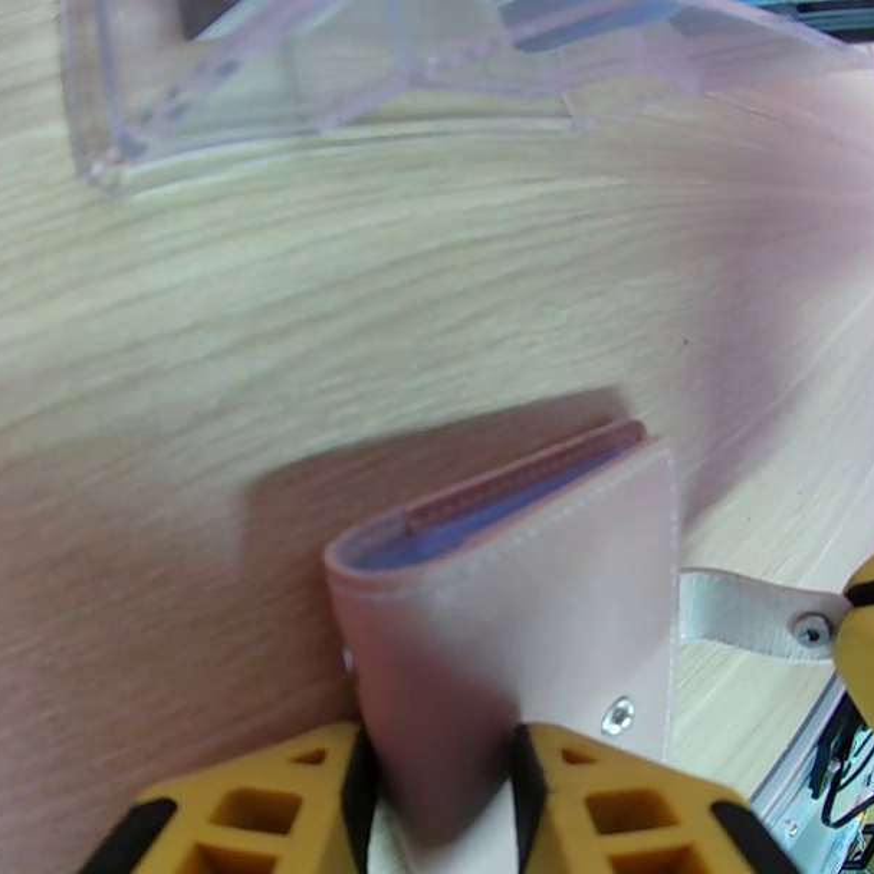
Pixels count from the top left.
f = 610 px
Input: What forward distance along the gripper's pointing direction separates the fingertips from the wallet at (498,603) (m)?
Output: The wallet at (498,603): 0.005 m.
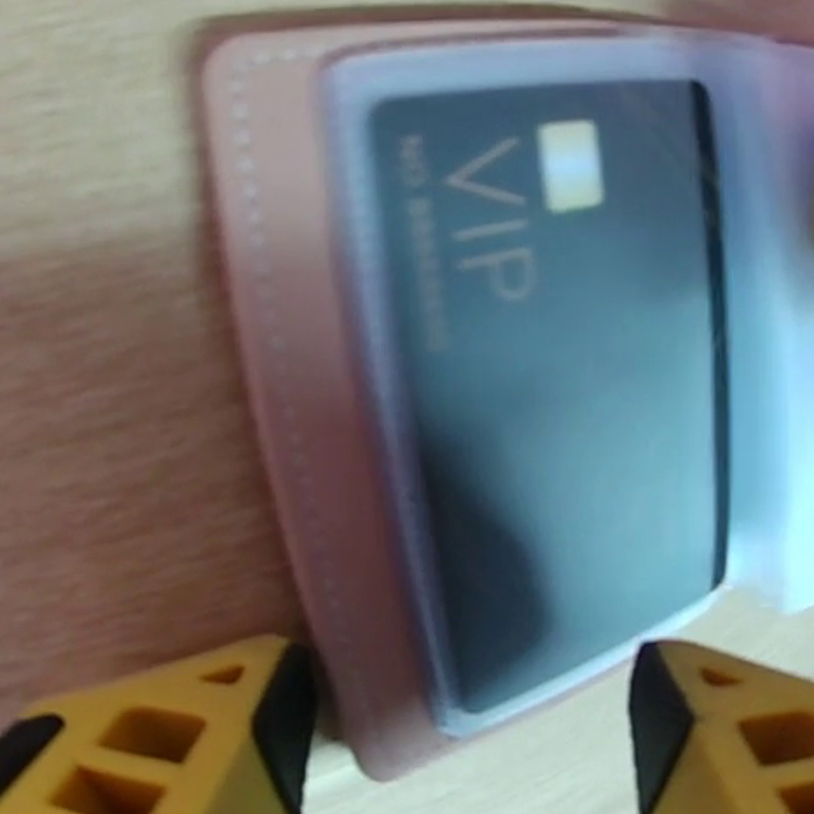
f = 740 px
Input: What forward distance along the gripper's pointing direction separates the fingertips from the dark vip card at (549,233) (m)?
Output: The dark vip card at (549,233): 0.032 m.
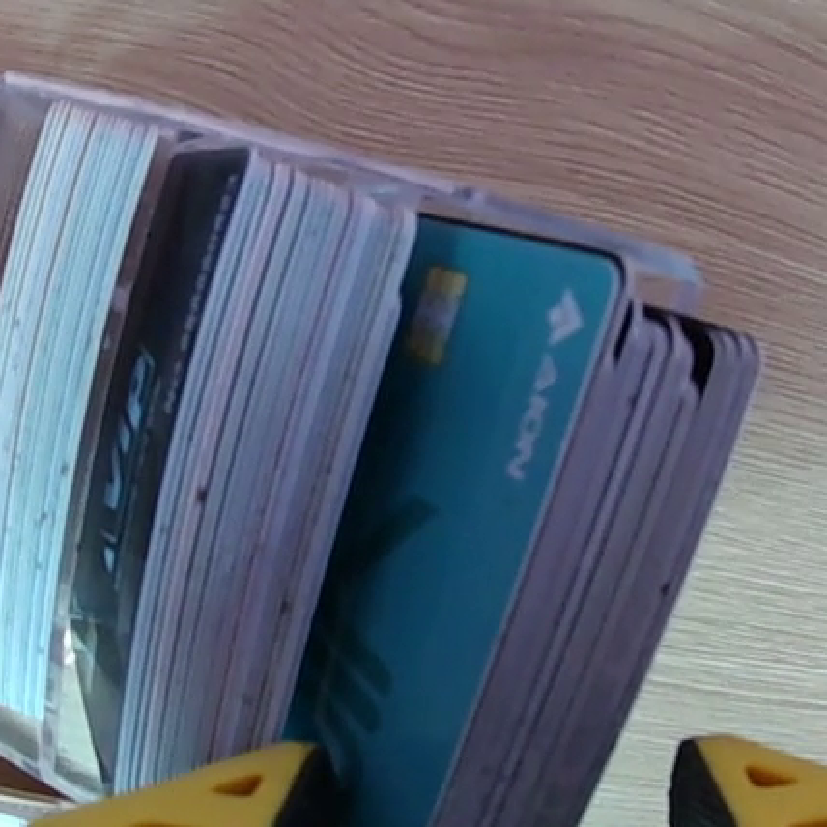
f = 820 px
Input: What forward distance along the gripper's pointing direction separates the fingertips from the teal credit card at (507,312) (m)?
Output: The teal credit card at (507,312): 0.017 m.
